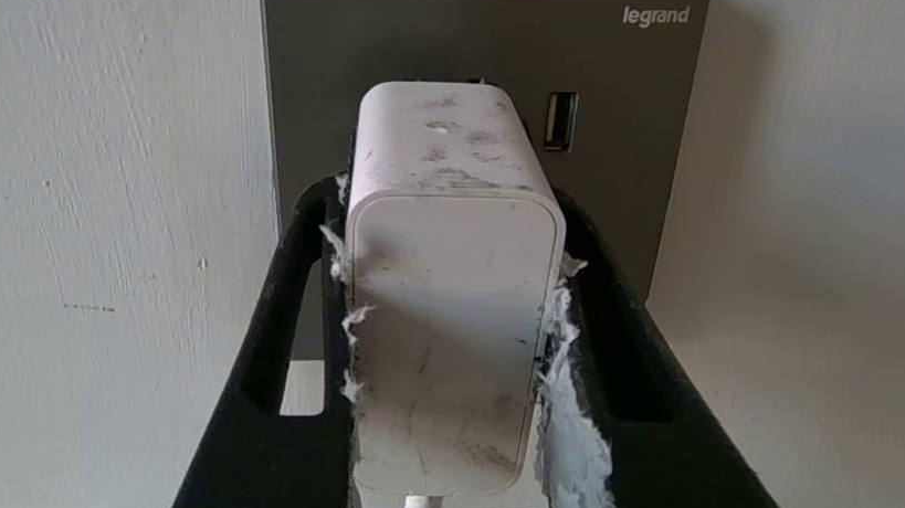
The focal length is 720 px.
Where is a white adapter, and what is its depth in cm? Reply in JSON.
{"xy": [454, 226], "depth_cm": 9.5}
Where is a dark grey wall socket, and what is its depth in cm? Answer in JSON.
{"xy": [581, 44], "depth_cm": 14.1}
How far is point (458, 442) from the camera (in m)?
0.110
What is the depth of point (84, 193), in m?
0.163
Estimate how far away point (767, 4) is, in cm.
14.5
